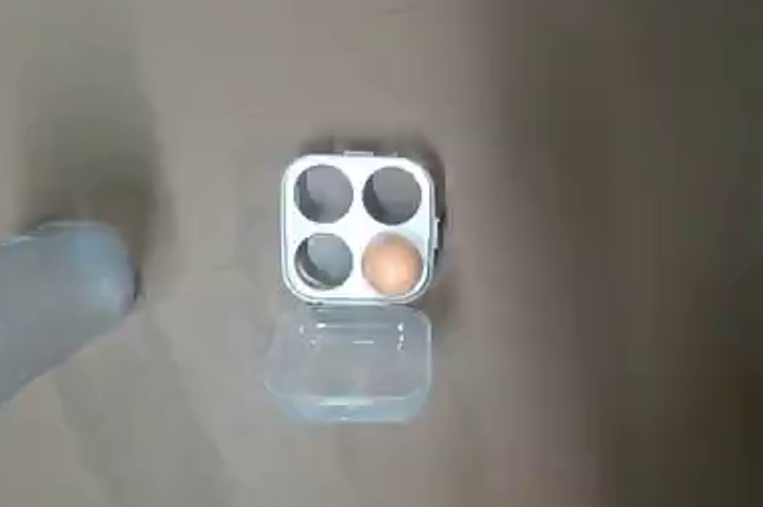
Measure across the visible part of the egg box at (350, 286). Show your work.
Physical size ≈ 9.9 cm
Endpoints: (285, 282), (427, 291)
Apparent size = √((427 − 285)² + (291 − 282)²) = 142 px
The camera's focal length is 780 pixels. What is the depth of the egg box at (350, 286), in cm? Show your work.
Distance from the camera = focal length × physical size / apparent size = 780 × 9.9 / 142 = 54.4 cm
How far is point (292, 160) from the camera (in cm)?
55.0
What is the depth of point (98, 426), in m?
0.584
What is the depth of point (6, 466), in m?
0.587
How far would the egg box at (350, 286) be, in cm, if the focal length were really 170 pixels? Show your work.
Distance from the camera = focal length × physical size / apparent size = 170 × 9.9 / 142 = 11.9 cm
